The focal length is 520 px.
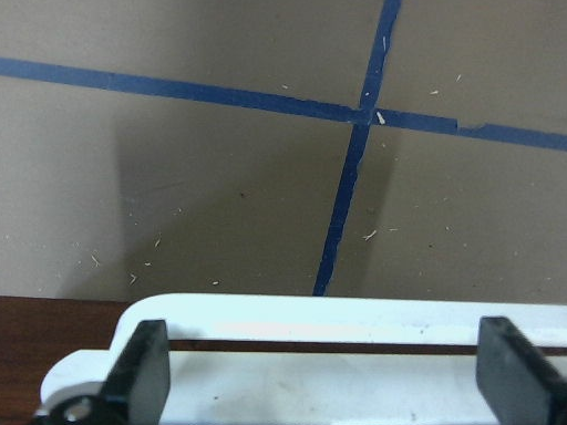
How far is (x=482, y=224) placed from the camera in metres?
0.33

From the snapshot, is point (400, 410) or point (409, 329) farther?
point (400, 410)

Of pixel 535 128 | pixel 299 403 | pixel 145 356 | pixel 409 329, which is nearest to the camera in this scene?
pixel 145 356

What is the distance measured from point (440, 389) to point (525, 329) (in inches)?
2.04

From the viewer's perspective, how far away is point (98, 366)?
0.615ft

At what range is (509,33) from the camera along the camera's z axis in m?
0.27

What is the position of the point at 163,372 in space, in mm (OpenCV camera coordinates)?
(-32, 43, 141)

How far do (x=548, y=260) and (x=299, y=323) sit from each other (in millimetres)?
254

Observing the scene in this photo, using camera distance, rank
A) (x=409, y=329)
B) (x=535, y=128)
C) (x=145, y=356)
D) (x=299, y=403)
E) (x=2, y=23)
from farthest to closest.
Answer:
(x=535, y=128) → (x=2, y=23) → (x=299, y=403) → (x=409, y=329) → (x=145, y=356)

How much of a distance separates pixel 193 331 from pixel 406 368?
97 millimetres

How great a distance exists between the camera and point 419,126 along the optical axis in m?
0.30

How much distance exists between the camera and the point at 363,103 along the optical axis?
289 mm

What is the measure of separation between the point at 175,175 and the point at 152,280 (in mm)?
81

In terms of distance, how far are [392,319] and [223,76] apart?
170 millimetres

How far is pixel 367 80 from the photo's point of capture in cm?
28.2

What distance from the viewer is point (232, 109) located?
28.8 centimetres

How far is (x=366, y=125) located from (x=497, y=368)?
188 millimetres

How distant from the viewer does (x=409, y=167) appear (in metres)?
0.31

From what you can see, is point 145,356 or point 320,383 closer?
point 145,356

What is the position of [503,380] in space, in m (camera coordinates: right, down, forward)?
(0.053, 0.041, 0.126)

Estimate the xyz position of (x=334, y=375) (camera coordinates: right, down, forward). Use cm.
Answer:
(2.0, 6.4, 20.5)

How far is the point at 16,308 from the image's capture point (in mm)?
226

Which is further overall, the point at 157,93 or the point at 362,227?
the point at 362,227
